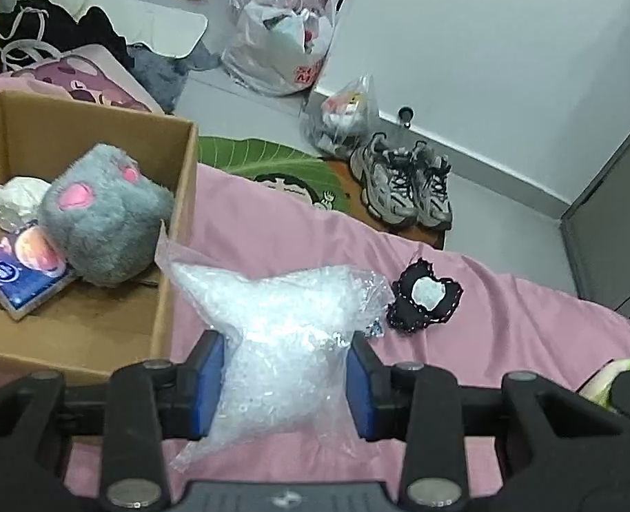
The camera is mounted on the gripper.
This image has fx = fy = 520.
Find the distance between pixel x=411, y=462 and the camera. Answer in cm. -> 7 cm
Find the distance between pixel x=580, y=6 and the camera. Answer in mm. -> 1063 mm
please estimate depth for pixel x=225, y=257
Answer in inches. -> 16 in
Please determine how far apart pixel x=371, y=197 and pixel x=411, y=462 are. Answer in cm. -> 115 cm
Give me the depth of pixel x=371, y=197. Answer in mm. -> 1199 mm
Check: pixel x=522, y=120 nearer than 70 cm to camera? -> no
